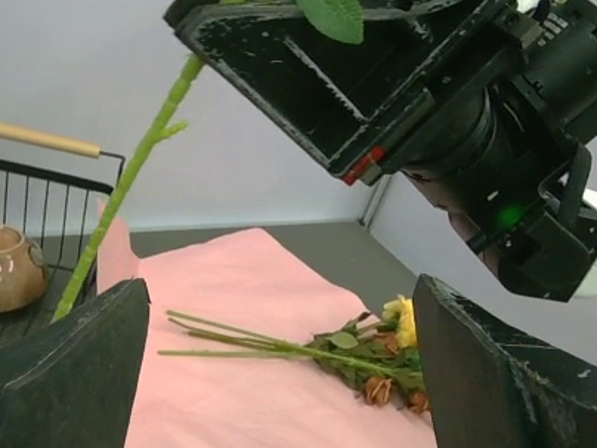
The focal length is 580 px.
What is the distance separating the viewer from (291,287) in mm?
981

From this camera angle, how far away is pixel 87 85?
2.694ft

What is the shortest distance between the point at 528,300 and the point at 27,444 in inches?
42.35

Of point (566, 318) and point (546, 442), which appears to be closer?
point (546, 442)

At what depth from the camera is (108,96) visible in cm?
84.9

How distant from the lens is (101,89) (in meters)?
0.837

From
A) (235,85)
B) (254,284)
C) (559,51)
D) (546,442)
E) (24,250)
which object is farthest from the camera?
(254,284)

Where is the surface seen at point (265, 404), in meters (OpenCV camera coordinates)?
(-0.043, 0.228, 0.731)

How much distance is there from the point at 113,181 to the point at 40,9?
0.292m

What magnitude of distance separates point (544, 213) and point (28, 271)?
1.990ft

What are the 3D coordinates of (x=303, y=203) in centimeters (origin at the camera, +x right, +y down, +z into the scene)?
(1.0, -4.4, 121.6)

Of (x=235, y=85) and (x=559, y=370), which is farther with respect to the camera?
(x=235, y=85)

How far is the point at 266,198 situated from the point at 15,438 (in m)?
1.074

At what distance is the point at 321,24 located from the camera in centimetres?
19.6

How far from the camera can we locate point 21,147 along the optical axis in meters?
0.801

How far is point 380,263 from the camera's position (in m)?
1.166

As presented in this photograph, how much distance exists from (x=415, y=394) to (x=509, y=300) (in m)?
0.367

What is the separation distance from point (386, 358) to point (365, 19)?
27.06 inches

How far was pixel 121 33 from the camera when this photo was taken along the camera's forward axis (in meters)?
0.809

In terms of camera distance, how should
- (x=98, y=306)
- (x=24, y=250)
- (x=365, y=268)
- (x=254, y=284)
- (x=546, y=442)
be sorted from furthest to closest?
1. (x=365, y=268)
2. (x=254, y=284)
3. (x=24, y=250)
4. (x=98, y=306)
5. (x=546, y=442)

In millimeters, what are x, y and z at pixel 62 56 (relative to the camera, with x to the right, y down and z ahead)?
(-327, -231, 781)

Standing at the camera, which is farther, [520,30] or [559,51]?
[559,51]

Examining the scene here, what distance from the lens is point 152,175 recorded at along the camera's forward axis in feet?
3.170
